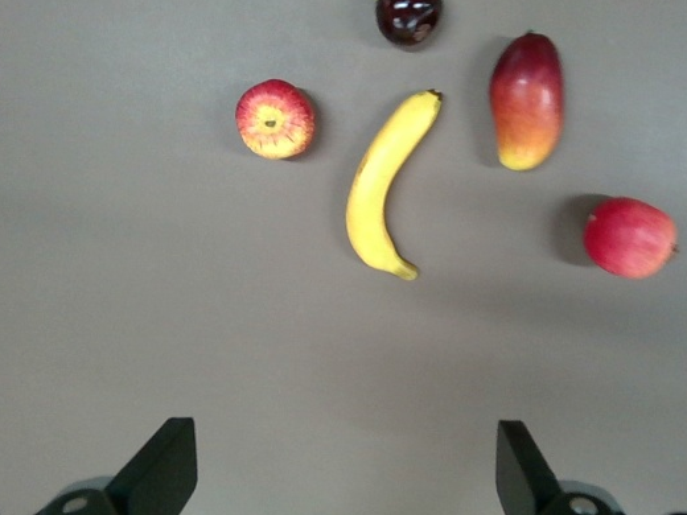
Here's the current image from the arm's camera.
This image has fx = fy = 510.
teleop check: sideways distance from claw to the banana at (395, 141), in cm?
Right: 2.6cm

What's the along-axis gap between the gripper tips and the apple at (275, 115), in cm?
Approx. 31.3cm

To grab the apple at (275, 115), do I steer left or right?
Left

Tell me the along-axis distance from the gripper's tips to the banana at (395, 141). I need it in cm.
Approx. 33.4cm

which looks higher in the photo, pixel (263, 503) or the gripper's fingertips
The gripper's fingertips

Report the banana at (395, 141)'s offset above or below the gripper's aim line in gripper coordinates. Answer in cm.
Up: 13.9cm

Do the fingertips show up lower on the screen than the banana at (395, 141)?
Yes

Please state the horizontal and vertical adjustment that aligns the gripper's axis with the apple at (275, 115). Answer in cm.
Left: 8.3cm, up: 16.1cm

